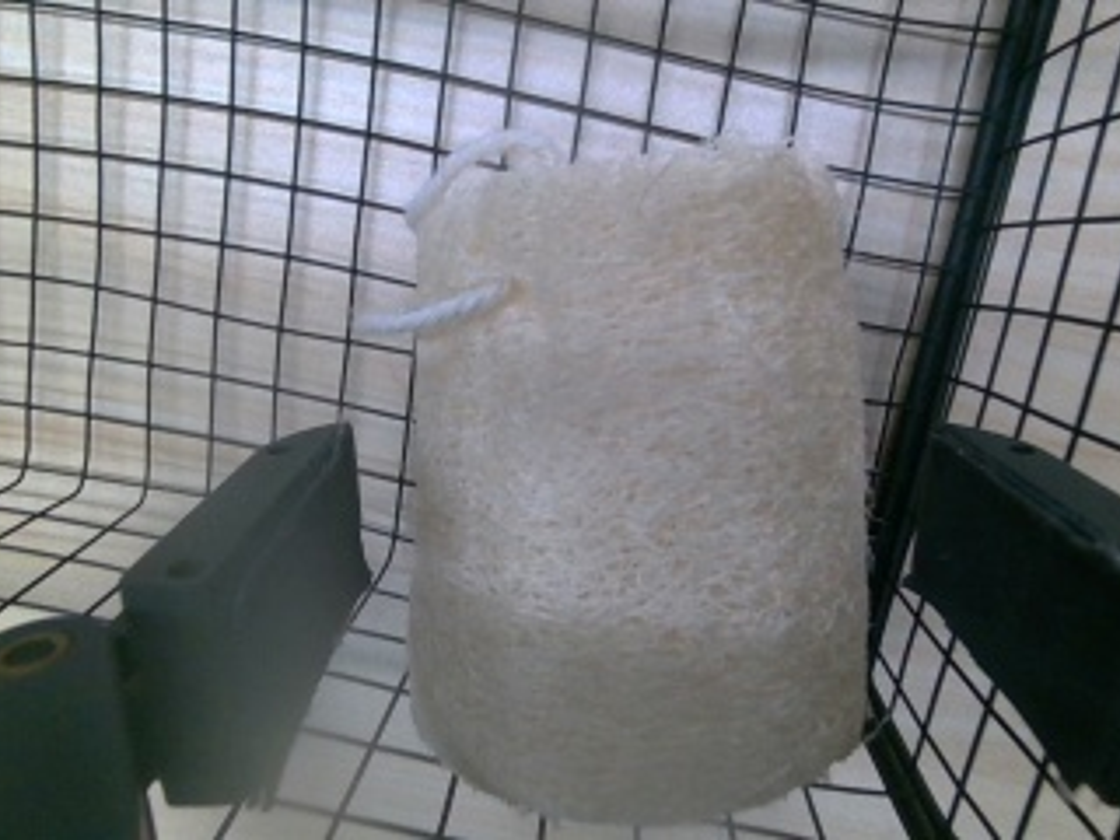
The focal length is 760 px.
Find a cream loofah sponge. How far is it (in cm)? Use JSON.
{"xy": [638, 474], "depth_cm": 8.6}
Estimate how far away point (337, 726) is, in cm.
16.7
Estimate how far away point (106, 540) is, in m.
0.16
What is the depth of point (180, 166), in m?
0.14
